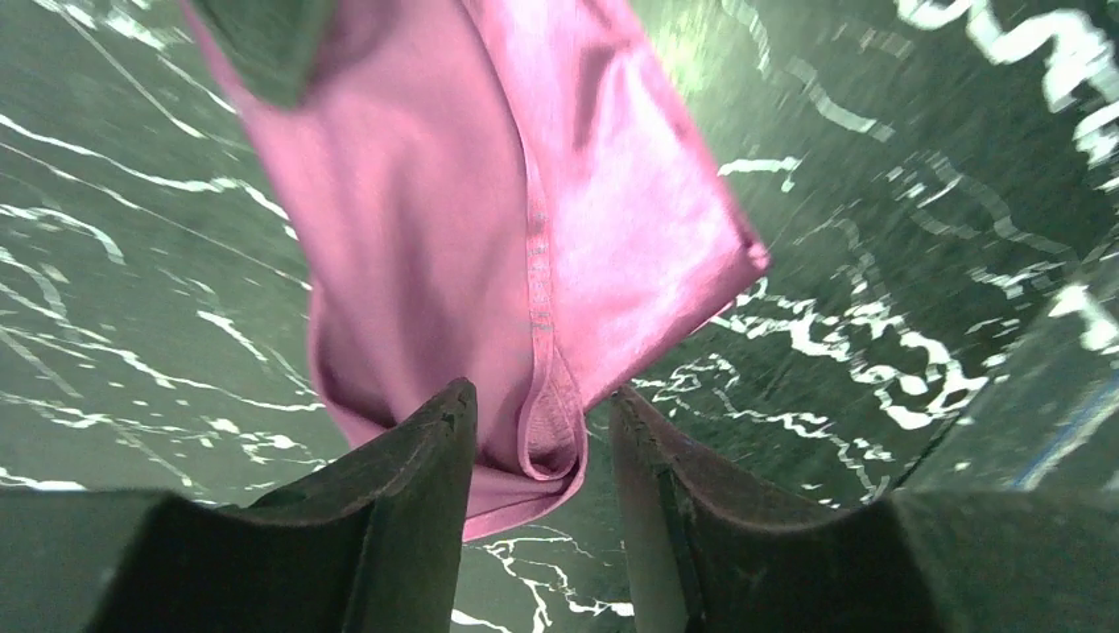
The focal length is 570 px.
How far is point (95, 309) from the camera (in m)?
0.200
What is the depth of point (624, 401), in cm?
12.9
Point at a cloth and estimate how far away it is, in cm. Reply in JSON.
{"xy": [529, 243], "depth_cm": 21.0}
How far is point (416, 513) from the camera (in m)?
0.085
